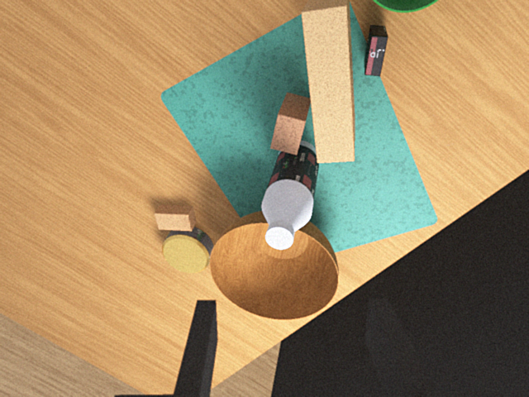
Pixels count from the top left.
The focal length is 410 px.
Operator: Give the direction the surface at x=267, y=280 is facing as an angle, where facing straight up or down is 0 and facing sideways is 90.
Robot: Around 51°
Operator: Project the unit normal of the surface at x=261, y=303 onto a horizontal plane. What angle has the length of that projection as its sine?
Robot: Around 78°
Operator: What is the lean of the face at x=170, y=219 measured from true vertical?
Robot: Around 90°
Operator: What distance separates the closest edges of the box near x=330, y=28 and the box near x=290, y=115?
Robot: Around 1.4 centimetres
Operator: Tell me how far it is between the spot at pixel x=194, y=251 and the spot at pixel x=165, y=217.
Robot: Around 7.3 centimetres
